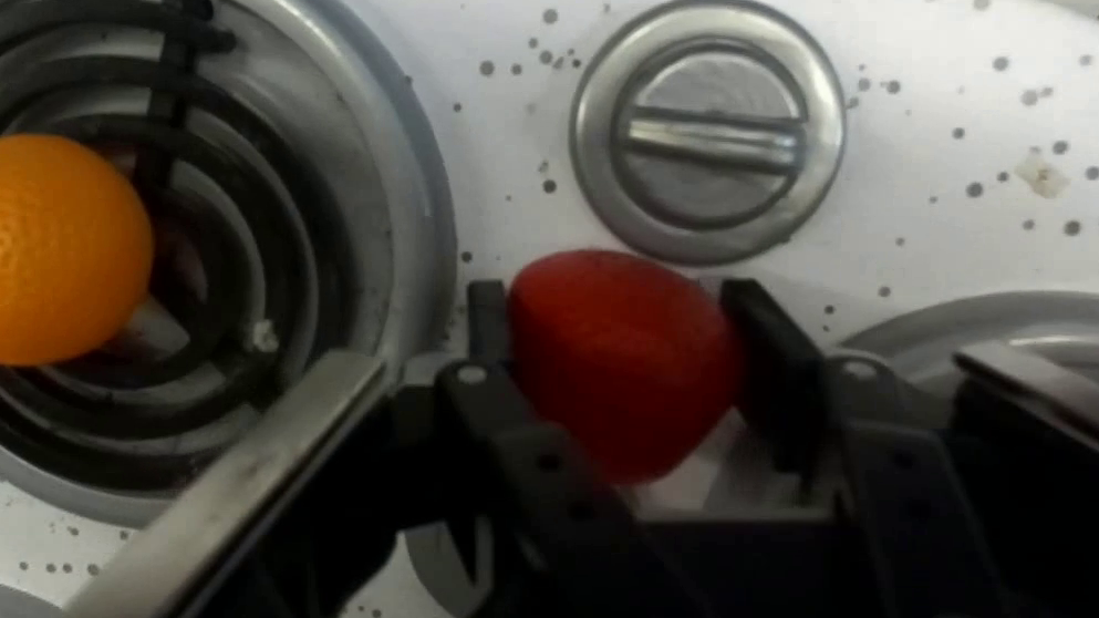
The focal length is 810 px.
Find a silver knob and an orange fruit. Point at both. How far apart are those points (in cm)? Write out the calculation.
Silver knob: pixel (708, 131), depth ≈ 16.4 cm
Orange fruit: pixel (22, 248), depth ≈ 14.7 cm
Difference in the image plane ≈ 13.1 cm
Depth difference = 16.4 − 14.7 = 1.7 cm
Straight-line distance = √(difference in the image plane² + depth difference²) = √(13.1² + 1.7²) = 13.2 cm
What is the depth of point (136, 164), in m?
0.18
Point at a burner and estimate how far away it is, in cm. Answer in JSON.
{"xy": [365, 142], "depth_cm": 17.5}
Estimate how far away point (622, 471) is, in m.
0.15
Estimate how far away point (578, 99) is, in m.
0.17
